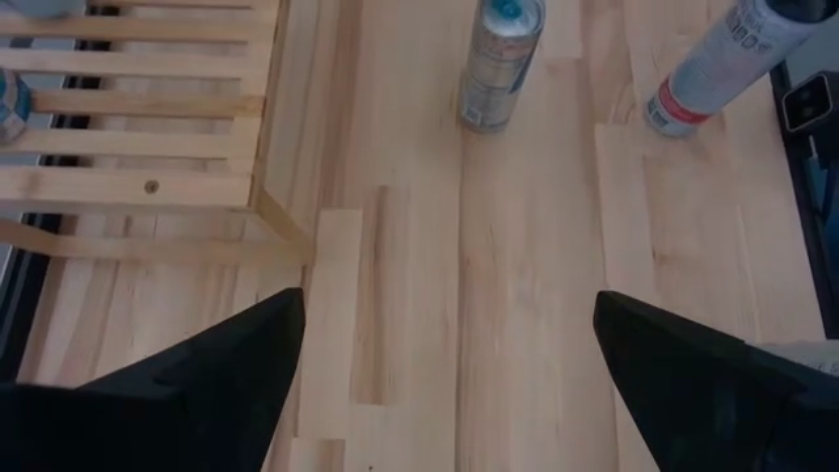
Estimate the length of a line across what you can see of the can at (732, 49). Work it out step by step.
Real span ≈ 5.5 cm
Edge pixels: (712, 26), (757, 78)
Span in the image = √((757 − 712)² + (78 − 26)²) = 69 px
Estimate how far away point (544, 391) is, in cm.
37.0
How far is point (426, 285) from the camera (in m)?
0.393
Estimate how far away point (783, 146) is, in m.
0.437
